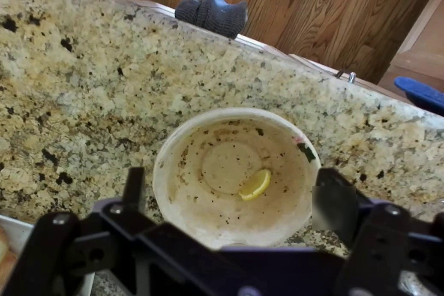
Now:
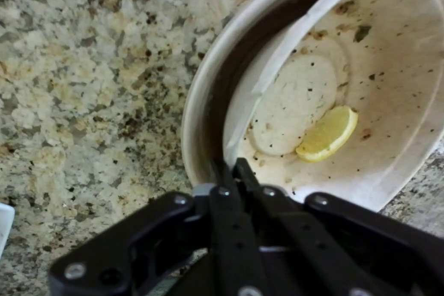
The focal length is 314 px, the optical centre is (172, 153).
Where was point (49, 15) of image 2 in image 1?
[109, 157]
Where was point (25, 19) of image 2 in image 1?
[99, 159]
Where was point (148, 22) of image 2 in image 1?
[152, 154]
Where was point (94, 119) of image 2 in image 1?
hidden
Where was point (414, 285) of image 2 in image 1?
on the gripper
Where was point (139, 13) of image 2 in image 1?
[147, 151]
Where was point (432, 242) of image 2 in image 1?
on the gripper
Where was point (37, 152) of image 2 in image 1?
hidden
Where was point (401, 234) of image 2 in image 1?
on the gripper
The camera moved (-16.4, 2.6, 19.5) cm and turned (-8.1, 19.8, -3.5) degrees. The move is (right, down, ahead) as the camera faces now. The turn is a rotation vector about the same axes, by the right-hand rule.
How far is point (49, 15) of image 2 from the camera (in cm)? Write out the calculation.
Match in image 1: (109, 157)
Lens distortion: small
Without the rotation = (109, 157) rotated by (8.1, -19.8, 3.5) degrees = (-18, 101)
Parallax in y = 101 - 15 = 86 px
Pixels from centre = 101 - 153 = -52 px
Depth = (focal length * move down - pixels from centre * move ahead) / parallax = (314 * 2.6 - (-52) * 19.5) / 86 = (816.4 - (-1014)) / 86 = 1830.4 / 86 = 21.3 cm
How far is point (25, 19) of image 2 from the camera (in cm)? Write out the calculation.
Match in image 1: (99, 159)
Lens distortion: small
Without the rotation = (99, 159) rotated by (8.1, -19.8, 3.5) degrees = (-31, 102)
Parallax in y = 102 - 19 = 83 px
Pixels from centre = 102 - 153 = -51 px
Depth = (focal length * move down - pixels from centre * move ahead) / parallax = (314 * 2.6 - (-51) * 19.5) / 83 = (816.4 - (-994.5)) / 83 = 1810.9 / 83 = 21.8 cm
